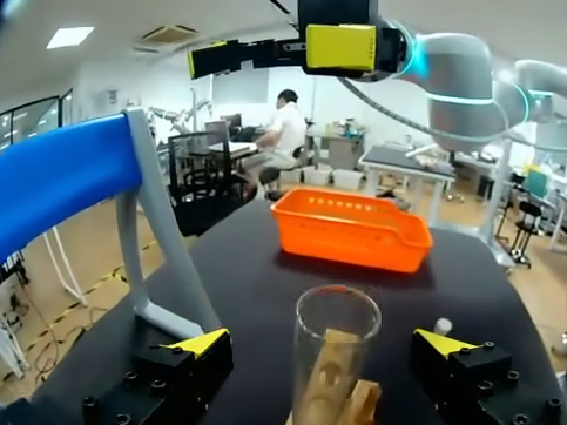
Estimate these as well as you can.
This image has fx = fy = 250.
Distance of the surface at column 127, row 102 relative to the surface at column 392, row 326? A rough figure will do. Tell me briefly.
Answer: Roughly 5.2m in a straight line.
Let me check the distance from the surface at column 233, row 93 to the surface at column 289, row 29. A rough figure will do. Tell me briefly.
Answer: About 2.8m apart.
Find the distance between the surface at column 233, row 93 and the camera. A rough figure will do. Tell me briefly.
Answer: 5.6m.
Distance of the surface at column 204, row 256 from the lens? A rough figure will do. Tell me briefly.
Answer: 0.5m from the camera.
Say whether the surface at column 197, row 393 sits closer to the lens than the surface at column 127, row 102 does. (yes/no)
Answer: Yes.
